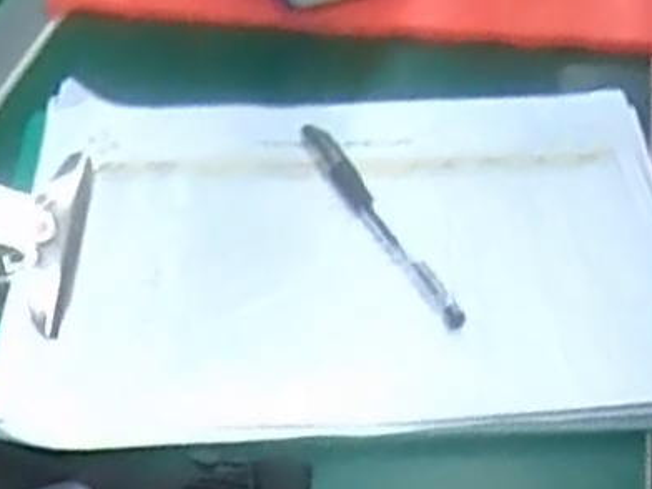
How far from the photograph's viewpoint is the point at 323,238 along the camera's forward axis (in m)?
0.522

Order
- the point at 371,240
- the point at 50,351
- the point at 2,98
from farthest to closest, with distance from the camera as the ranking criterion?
the point at 2,98, the point at 371,240, the point at 50,351

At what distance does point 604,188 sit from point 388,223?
4.24 inches

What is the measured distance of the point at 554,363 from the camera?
46.5 centimetres

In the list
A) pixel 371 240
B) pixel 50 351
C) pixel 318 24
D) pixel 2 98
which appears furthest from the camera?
pixel 318 24

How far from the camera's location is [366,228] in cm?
52.3

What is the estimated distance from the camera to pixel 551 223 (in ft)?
1.702

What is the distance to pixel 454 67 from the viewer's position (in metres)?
0.659

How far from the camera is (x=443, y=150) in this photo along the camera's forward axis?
0.555 meters

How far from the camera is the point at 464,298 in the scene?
49.6 centimetres

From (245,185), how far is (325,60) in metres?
0.151

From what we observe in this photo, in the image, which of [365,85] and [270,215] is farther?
[365,85]

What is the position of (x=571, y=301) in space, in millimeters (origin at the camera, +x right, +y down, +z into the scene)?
(108, 25, 486)

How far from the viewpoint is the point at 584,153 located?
1.815 ft

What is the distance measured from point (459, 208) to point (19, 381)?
0.214 m

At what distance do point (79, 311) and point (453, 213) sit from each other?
0.580 ft

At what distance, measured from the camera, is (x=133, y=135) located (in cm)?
56.2

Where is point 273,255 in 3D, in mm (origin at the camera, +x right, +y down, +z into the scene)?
(-24, 5, 518)

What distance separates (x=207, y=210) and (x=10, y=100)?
0.144 meters

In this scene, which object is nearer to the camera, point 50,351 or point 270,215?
point 50,351

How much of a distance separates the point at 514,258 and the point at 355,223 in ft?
0.252

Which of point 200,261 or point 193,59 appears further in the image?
point 193,59

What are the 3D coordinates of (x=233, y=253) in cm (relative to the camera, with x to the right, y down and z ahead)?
(-4.3, 0.4, 51.8)
